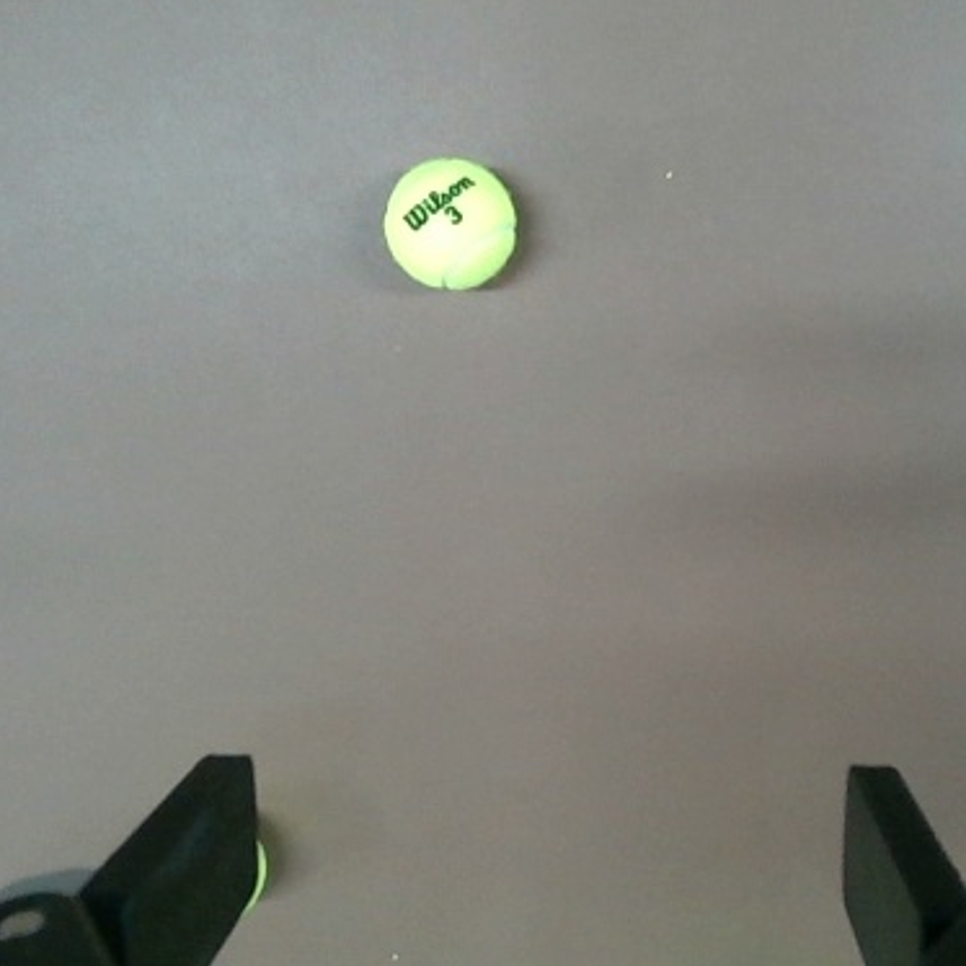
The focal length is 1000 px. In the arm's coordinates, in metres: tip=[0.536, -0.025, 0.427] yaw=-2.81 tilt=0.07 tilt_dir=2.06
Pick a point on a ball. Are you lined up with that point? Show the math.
Ball: at (455, 228)
Where the gripper would land: (589, 431)
Gap right in the picture: about -0.064 m
Gap up in the picture: about 0.116 m
Picture right, in the arm's axes = (cos(yaw), sin(yaw)) = (cos(-2.81), sin(-2.81)) = (-0.946, -0.326)
Picture up, in the arm's axes = (-sin(yaw), cos(yaw)) = (0.326, -0.946)
Move = gap right * picture right + gap up * picture up = -0.064 * (-0.946, -0.326) + 0.116 * (0.326, -0.946) = (0.098, -0.089) m
Goal = tip + move = (0.536, -0.025) + (0.098, -0.089) = (0.634, -0.114) m
Length of the move = sqrt(0.098^2 + (-0.089)^2) = 0.132 m
Lined up (within 0.02 m)? 0.132 >= 0.02, so no
